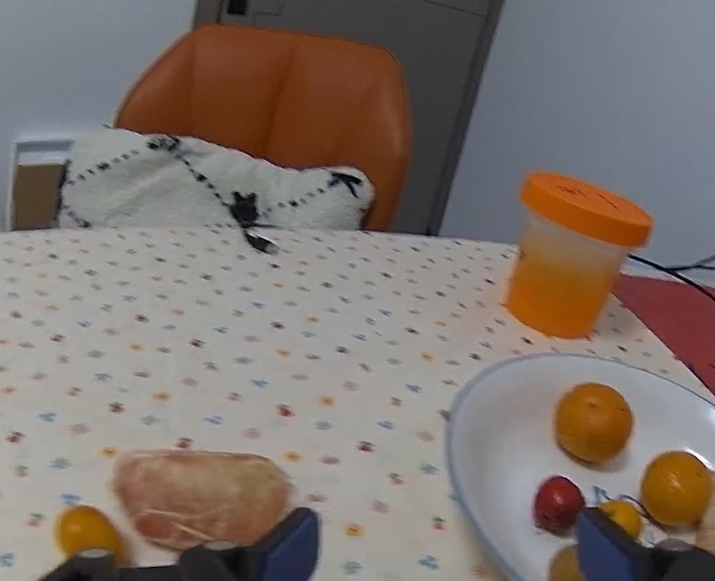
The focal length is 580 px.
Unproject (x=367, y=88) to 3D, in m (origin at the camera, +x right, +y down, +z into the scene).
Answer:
(0.007, -0.311, 0.853)

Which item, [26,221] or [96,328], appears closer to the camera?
[96,328]

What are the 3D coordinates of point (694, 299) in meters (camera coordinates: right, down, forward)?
(0.367, -0.001, 0.561)

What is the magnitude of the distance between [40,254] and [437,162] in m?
1.55

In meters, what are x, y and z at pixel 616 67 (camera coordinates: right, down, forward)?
(0.552, -0.525, 1.144)

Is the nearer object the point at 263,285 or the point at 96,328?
the point at 96,328

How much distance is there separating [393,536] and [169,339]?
18.1cm

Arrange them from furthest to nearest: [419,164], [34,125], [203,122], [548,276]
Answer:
1. [419,164]
2. [34,125]
3. [203,122]
4. [548,276]

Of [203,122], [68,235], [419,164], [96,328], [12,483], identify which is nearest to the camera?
[12,483]

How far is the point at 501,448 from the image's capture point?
0.865 feet

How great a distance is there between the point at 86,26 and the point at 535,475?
5.235 feet

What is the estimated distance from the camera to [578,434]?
10.53 inches

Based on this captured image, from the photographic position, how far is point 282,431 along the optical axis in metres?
0.28

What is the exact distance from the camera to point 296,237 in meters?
0.50

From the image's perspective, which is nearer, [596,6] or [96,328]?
[96,328]

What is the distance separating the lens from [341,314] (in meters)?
0.39

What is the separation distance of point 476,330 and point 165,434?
23.0 centimetres

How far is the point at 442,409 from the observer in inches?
12.31

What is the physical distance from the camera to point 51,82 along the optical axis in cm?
137.7

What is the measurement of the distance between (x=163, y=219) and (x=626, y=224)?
605 mm

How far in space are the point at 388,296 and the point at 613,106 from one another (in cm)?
99.9

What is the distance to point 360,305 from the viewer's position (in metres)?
0.40

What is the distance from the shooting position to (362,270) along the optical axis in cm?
45.9
